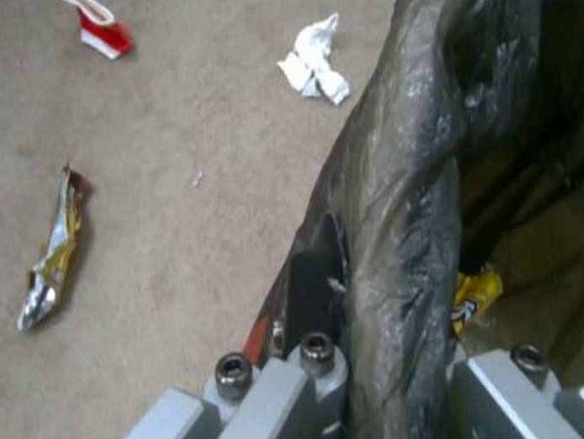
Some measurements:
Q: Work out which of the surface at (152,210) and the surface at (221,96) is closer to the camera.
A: The surface at (152,210).
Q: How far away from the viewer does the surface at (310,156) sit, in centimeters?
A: Roughly 67.6 cm.
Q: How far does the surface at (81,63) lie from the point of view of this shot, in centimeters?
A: Roughly 81.9 cm.
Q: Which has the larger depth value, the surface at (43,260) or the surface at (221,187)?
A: The surface at (221,187).
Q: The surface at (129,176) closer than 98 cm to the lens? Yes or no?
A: Yes.
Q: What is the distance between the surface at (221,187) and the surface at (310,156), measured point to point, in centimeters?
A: Roughly 14.9 cm.
